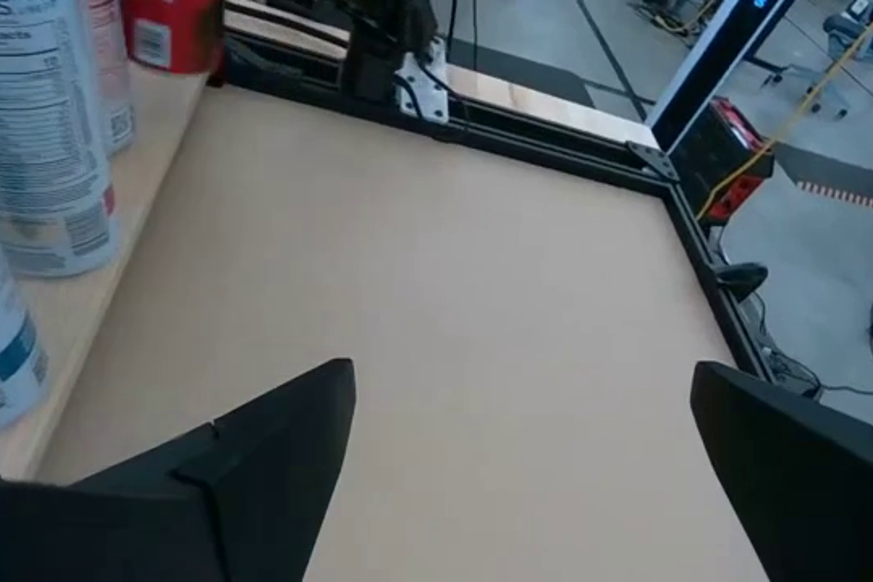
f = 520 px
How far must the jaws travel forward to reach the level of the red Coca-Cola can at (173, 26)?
around 24.7 centimeters
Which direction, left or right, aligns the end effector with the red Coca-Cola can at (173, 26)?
left
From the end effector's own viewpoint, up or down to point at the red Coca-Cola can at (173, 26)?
up
